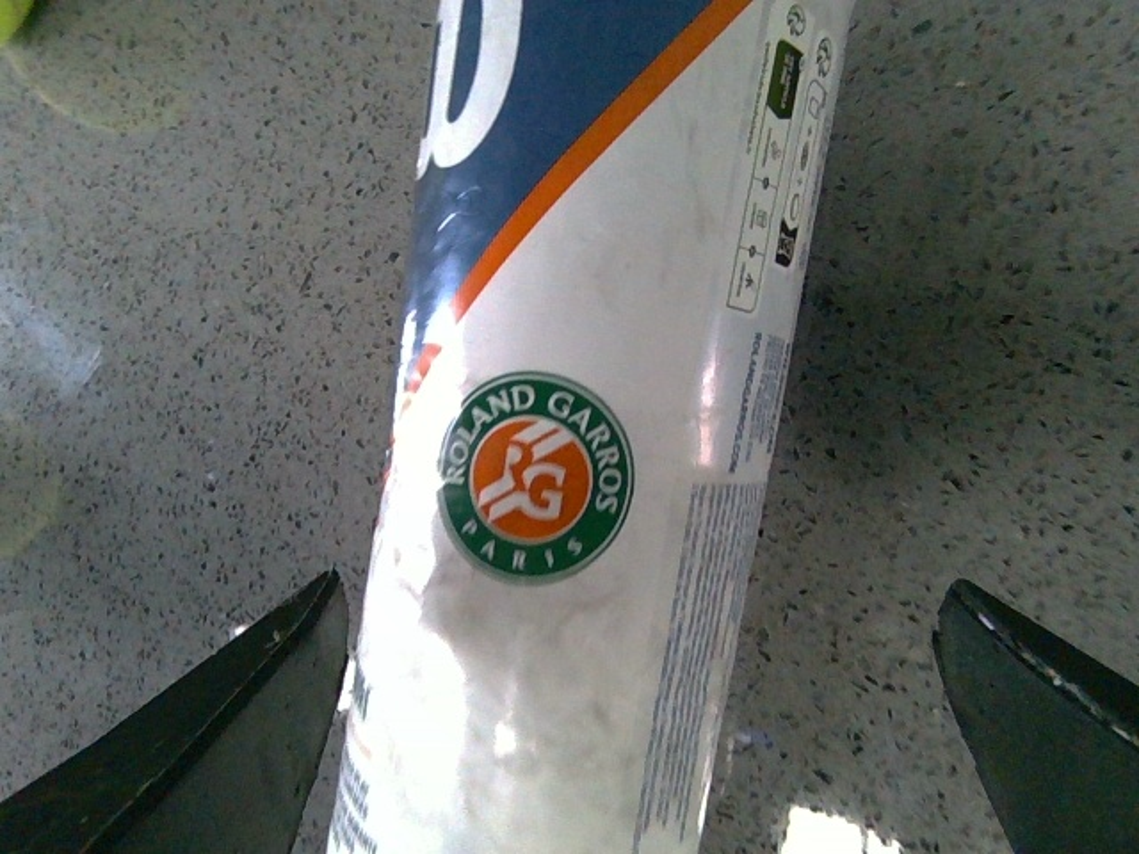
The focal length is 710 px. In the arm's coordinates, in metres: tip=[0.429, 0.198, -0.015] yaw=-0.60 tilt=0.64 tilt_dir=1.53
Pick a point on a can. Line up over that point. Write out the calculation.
Can: at (623, 155)
Spot straight below the gripper: (625, 594)
Gap right in the picture ≈ 0.001 m
Gap up in the picture ≈ 0.059 m
Picture right, in the arm's axes = (cos(yaw), sin(yaw)) = (cos(-0.60), sin(-0.60)) = (0.825, -0.565)
Picture up, in the arm's axes = (-sin(yaw), cos(yaw)) = (0.565, 0.825)
Move = gap right × picture right + gap up × picture up = 0.001 × (0.825, -0.565) + 0.059 × (0.565, 0.825) = (0.034, 0.048) m
New position = tip + move = (0.429, 0.198) + (0.034, 0.048) = (0.463, 0.246) m
Length of the move = √(0.034² + 0.048²) = 0.059 m
Lined up already (within 0.02 m)? 0.059 ≥ 0.02, so no
